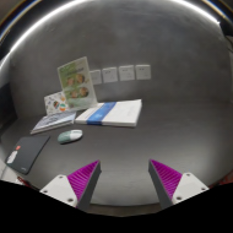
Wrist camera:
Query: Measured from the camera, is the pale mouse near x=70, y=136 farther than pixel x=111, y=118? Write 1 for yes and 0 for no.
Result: 0
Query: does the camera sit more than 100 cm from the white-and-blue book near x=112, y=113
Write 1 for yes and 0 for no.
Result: 0
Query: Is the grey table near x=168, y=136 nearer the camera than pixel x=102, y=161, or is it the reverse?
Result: Pixel x=102, y=161 is closer to the camera.
